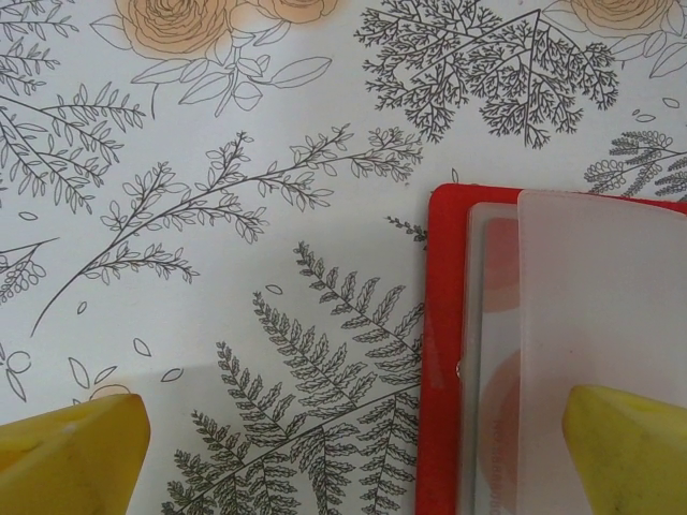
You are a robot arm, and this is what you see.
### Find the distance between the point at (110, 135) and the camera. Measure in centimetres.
About 13.2 centimetres.

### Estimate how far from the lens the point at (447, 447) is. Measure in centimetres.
About 11.8 centimetres.

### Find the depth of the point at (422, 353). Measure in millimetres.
About 123 millimetres.

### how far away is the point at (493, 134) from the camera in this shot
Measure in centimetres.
About 13.3 centimetres.

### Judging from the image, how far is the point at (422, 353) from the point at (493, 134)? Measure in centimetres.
About 7.2 centimetres.

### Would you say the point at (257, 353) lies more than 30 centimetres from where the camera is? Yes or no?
No.

